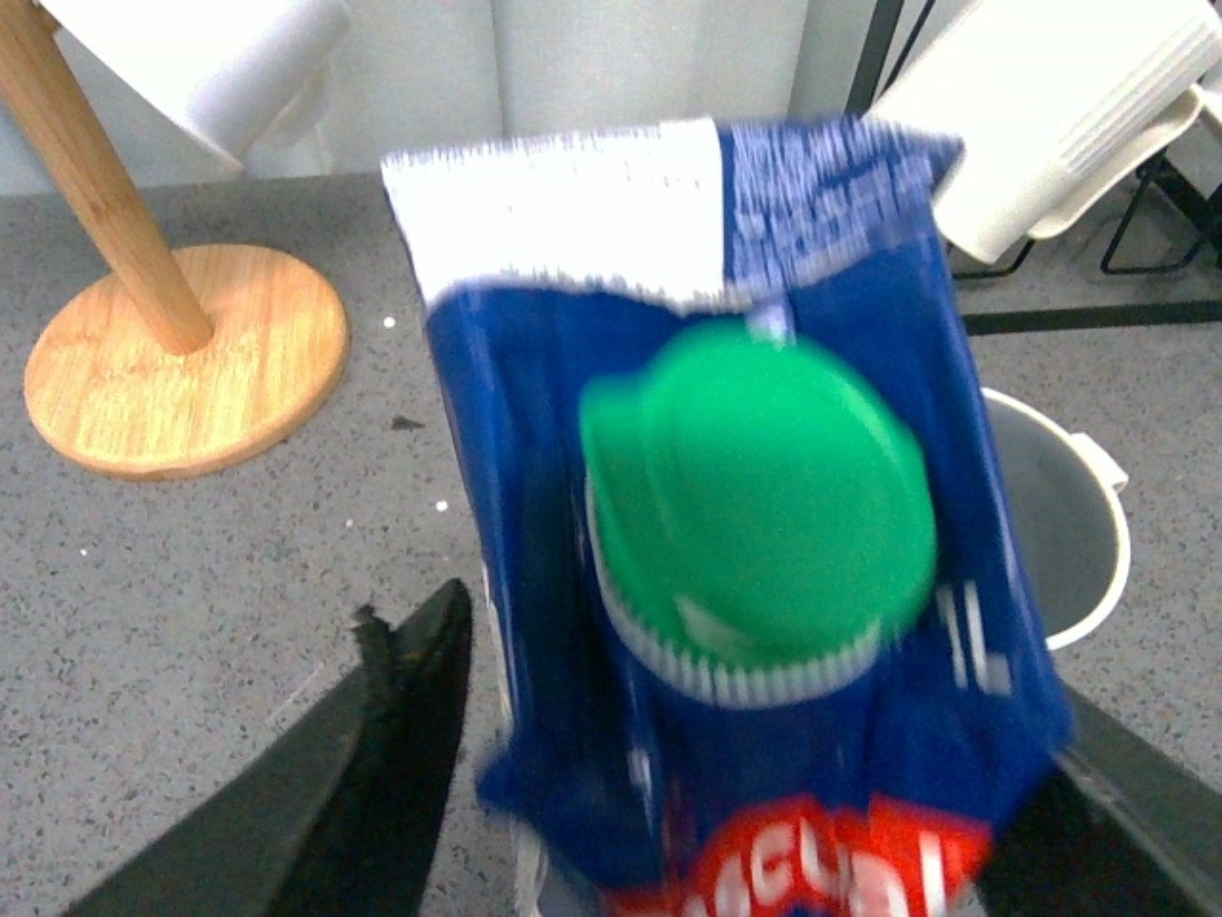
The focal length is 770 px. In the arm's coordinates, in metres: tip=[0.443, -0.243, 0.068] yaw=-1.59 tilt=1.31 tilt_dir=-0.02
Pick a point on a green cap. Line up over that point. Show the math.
Green cap: pixel (762, 501)
Spot straight below the gripper: (686, 608)
Offset right in the image ≈ 0.001 m
Offset up in the image ≈ -0.016 m, ignoring height (the point only appears above the landing spot because of the viewpoint)
Image right, in the arm's axes = (cos(yaw), sin(yaw)) = (cos(-1.59), sin(-1.59)) = (-0.019, -1.000)
Image up, in the arm's axes = (-sin(yaw), cos(yaw)) = (1.000, -0.019)
Move = offset right × image right + offset up × image up = 0.001 × (-0.019, -1.000) + (-0.016) × (1.000, -0.019) = (-0.016, -0.001) m
Goal = tip + move = (0.443, -0.243) + (-0.016, -0.001) = (0.427, -0.244) m
Distance to move = √((-0.016)² + (-0.001)²) = 0.016 m
Lined up to begin with (within 0.02 m)? 0.016 < 0.02, so yes
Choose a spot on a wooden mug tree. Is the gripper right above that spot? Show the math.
Wooden mug tree: pixel (182, 352)
Spot straight below the gripper: (686, 608)
Offset right in the image ≈ -0.187 m
Offset up in the image ≈ 0.200 m
Image right, in the arm's axes = (cos(yaw), sin(yaw)) = (cos(-1.59), sin(-1.59)) = (-0.019, -1.000)
Image up, in the arm's axes = (-sin(yaw), cos(yaw)) = (1.000, -0.019)
Move = offset right × image right + offset up × image up = -0.187 × (-0.019, -1.000) + 0.200 × (1.000, -0.019) = (0.204, 0.183) m
Goal = tip + move = (0.443, -0.243) + (0.204, 0.183) = (0.647, -0.060) m
Distance to move = √(0.204² + 0.183²) = 0.274 m
Lined up (within 0.02 m)? 0.274 ≥ 0.02, so no
